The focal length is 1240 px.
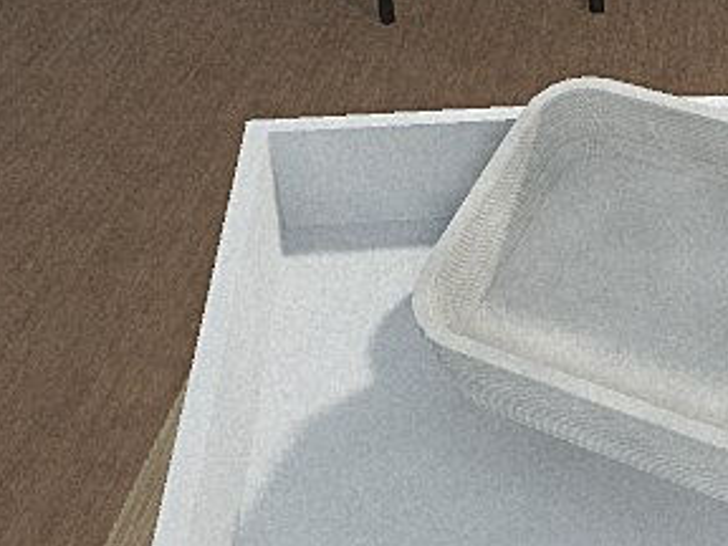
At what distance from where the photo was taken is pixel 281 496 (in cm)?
64.2

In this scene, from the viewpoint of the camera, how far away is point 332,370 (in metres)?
0.706

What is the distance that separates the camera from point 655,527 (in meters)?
0.593

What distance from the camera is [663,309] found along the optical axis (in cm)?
60.9

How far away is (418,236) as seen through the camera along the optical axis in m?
0.789

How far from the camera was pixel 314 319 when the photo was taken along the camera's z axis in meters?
0.740

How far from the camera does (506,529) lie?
0.605 m

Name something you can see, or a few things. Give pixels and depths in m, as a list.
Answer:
- bin [671,286]: 0.615 m

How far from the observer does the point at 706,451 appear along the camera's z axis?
0.510 meters

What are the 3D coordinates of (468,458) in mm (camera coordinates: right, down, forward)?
(54, 95, 643)
